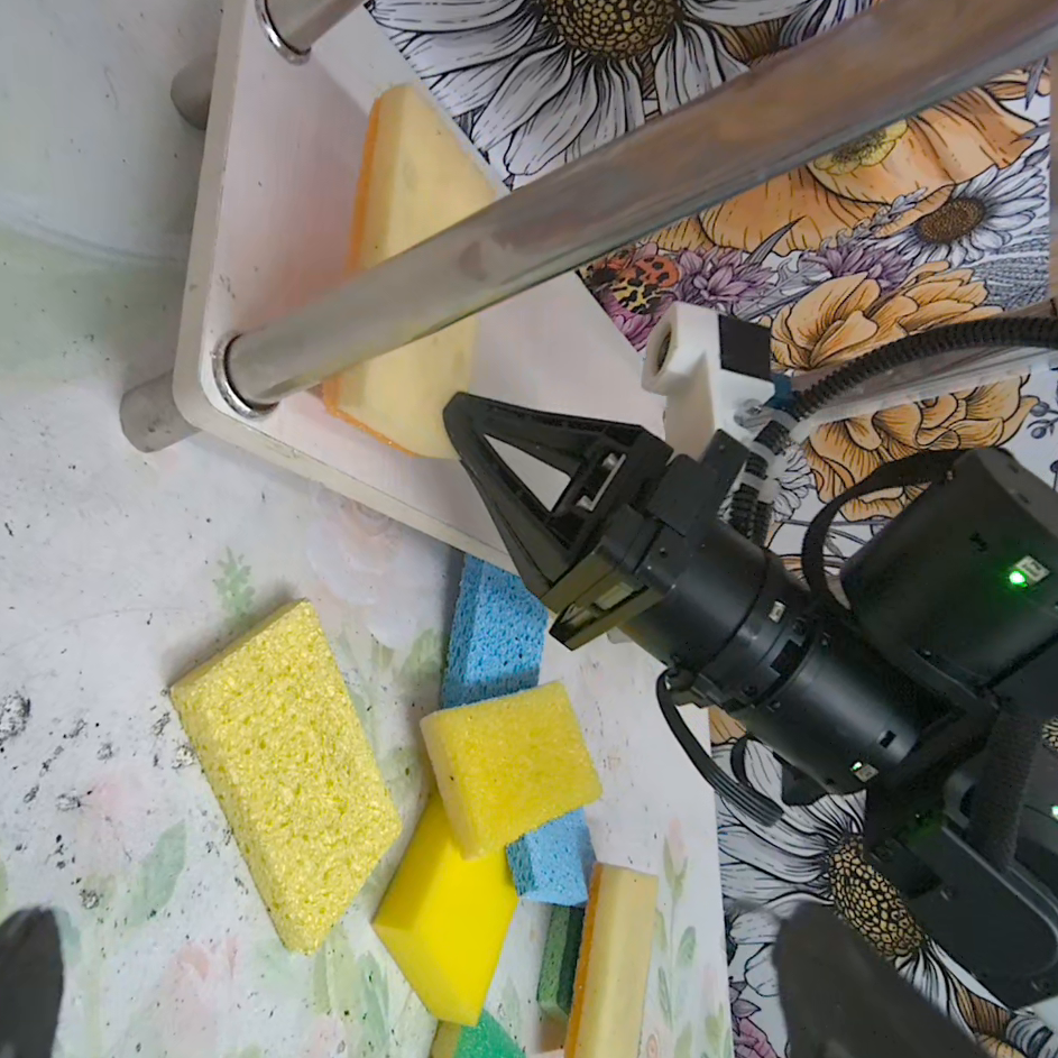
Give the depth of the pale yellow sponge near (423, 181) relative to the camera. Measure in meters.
0.289
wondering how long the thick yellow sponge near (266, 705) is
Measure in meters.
0.122
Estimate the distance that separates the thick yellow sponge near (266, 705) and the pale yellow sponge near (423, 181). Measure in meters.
0.207
